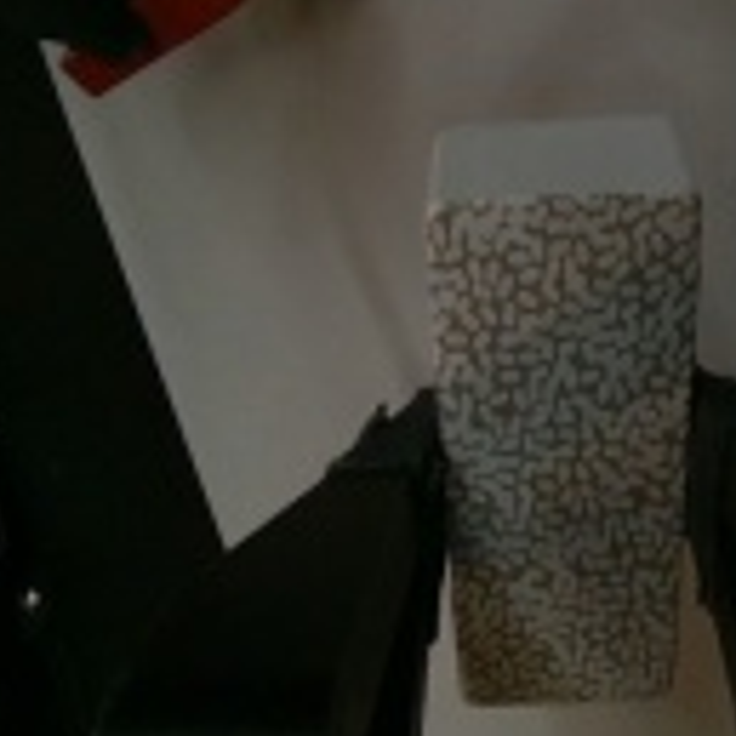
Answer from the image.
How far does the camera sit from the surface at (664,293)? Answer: ~11.0 cm
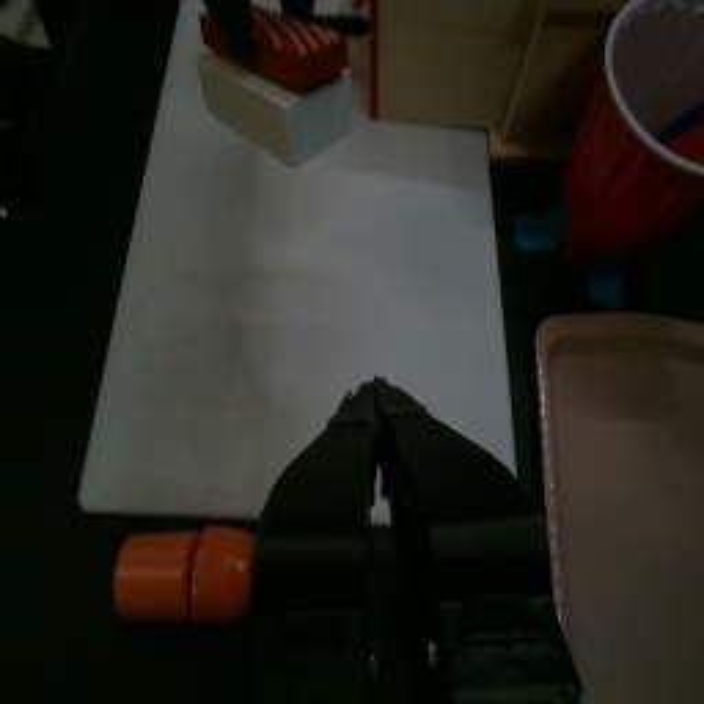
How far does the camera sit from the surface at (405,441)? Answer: ~10.2 cm
